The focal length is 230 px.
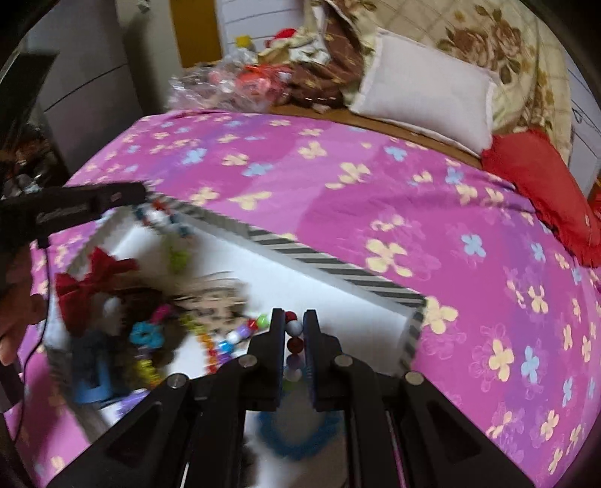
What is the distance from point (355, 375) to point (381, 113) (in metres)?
0.63

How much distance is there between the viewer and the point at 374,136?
0.35 metres

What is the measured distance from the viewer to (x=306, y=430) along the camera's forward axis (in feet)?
0.39

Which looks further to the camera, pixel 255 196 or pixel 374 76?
pixel 374 76

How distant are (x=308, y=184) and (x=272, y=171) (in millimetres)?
64

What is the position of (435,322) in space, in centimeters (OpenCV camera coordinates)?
(12.2, 5.5, 15.9)

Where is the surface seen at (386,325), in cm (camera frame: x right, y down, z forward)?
(7.4, 5.2, 16.0)

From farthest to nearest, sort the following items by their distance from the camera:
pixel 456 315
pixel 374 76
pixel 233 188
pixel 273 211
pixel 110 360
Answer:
pixel 374 76 → pixel 233 188 → pixel 273 211 → pixel 456 315 → pixel 110 360

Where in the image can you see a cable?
(46, 313)

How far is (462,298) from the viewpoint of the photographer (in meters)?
0.17

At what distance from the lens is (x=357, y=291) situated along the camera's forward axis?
6.70 inches

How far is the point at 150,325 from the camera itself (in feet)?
0.45

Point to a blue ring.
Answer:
(297, 436)

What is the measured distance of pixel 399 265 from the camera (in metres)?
0.20

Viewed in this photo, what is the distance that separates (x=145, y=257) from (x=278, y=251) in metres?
0.15

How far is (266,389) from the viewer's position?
0.216ft

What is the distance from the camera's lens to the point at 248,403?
63 millimetres

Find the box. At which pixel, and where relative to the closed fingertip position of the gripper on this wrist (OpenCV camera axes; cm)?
[338, 268], offset (3.4, -2.8, 3.3)

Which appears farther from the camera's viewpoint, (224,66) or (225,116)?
(224,66)

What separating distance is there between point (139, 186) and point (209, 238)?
0.09 m

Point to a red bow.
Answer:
(90, 275)
